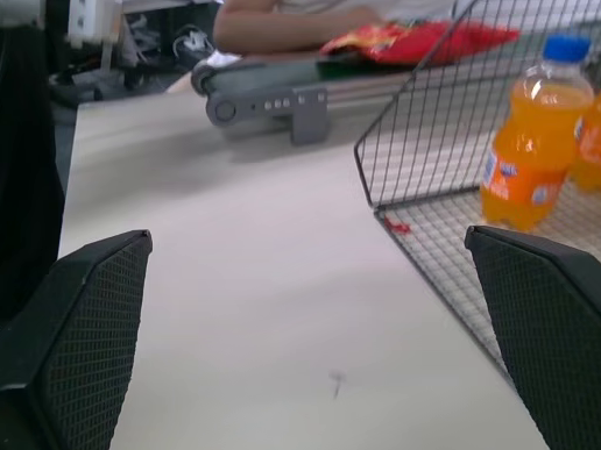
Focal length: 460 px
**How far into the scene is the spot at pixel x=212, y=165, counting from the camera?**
0.508 m from the camera.

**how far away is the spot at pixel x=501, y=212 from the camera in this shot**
0.396 m or so.

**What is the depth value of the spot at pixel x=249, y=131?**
Around 0.577 m.

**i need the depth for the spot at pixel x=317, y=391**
Approximately 0.281 m.

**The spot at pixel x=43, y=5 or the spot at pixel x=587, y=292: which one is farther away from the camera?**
The more distant is the spot at pixel x=43, y=5.

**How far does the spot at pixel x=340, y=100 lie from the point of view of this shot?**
The camera is 0.530 m from the spot at pixel x=340, y=100.

